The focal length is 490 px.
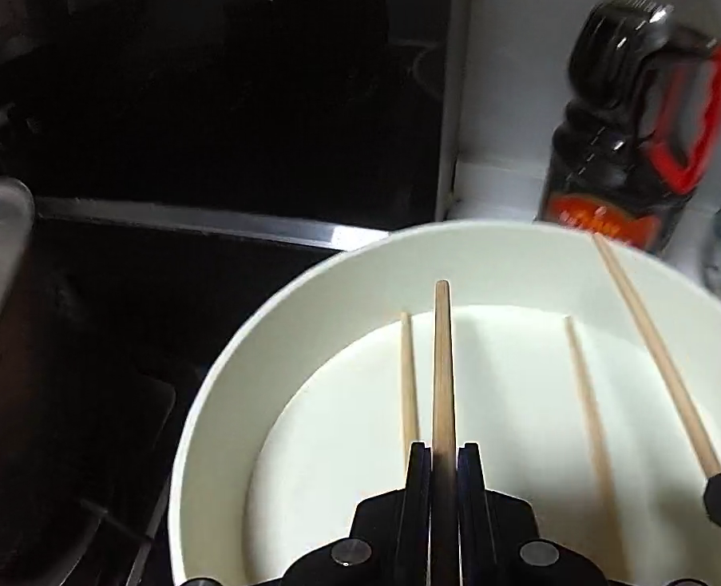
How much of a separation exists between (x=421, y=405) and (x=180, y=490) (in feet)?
0.43

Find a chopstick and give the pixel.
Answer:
(441,376)

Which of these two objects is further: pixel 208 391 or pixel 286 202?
pixel 286 202

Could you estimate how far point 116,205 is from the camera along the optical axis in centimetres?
43.5

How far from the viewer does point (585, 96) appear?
237 mm

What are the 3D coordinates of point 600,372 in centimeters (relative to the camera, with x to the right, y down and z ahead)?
(13.4, 4.4, 24.9)

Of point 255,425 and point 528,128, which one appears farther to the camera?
point 528,128

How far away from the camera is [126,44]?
30.9 cm

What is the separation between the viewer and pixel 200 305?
345 millimetres

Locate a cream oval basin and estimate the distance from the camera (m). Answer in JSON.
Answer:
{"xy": [220, 408], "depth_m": 0.200}

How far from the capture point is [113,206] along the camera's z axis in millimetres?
435

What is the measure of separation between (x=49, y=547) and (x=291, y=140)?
29.0 cm

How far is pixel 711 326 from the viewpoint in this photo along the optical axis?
8.37 inches

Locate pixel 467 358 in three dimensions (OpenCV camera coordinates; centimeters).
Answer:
(5.9, 3.6, 26.4)

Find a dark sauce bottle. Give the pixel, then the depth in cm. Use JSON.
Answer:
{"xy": [643, 97], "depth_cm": 21.6}

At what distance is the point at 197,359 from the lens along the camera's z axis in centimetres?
30.9

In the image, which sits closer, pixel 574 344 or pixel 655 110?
pixel 655 110

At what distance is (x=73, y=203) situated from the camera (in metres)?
0.45

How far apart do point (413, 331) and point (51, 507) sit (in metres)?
0.21

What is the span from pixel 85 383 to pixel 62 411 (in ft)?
0.08
